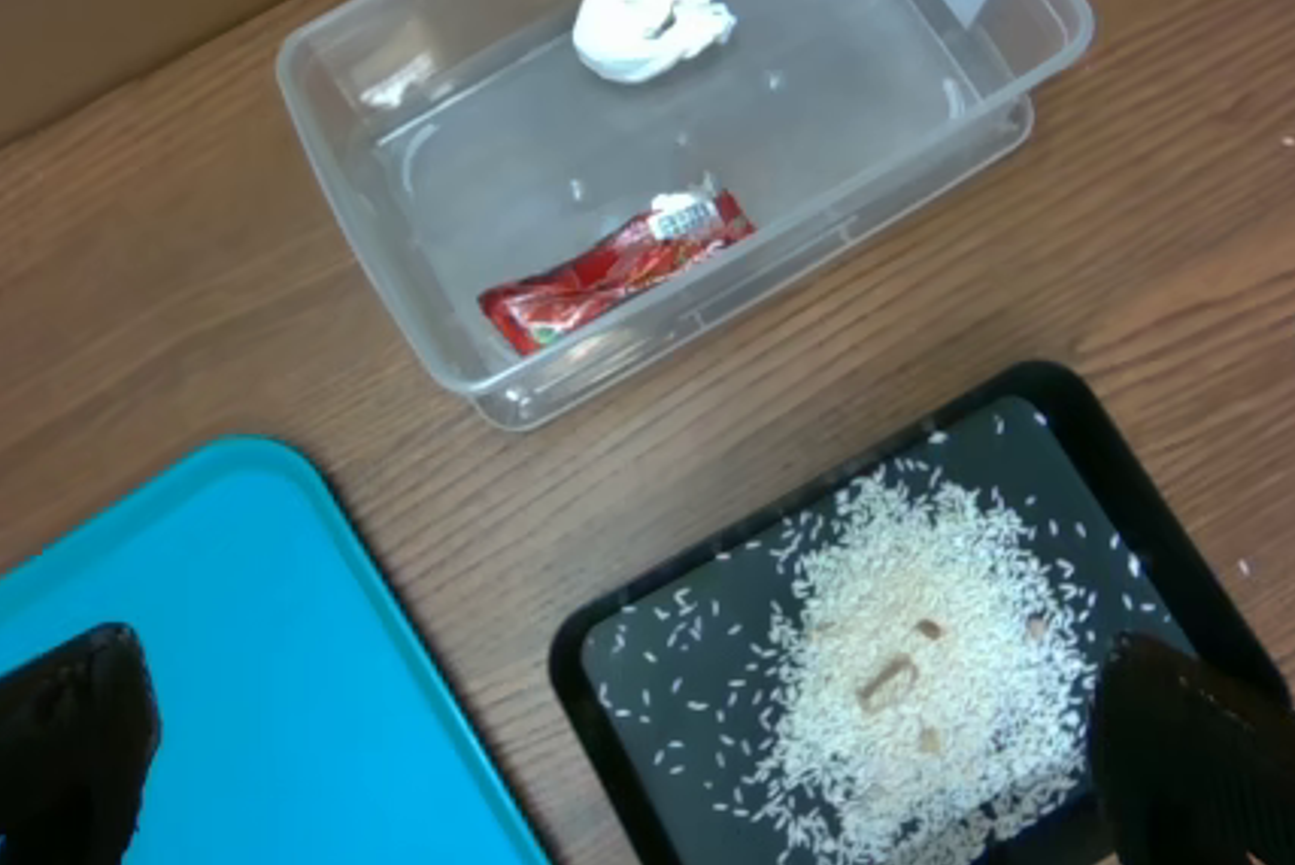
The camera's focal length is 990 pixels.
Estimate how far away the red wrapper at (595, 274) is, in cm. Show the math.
Physical size ≈ 13.1 cm
Opposite edges: (499, 327), (731, 201)
Size in the image = √((731 − 499)² + (327 − 201)²) = 264 px
Depth = focal length × physical size ÷ size in the image = 990 × 13.1 ÷ 264 = 49.1 cm
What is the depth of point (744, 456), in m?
0.481
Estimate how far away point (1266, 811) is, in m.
0.070
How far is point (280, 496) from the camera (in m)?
0.488
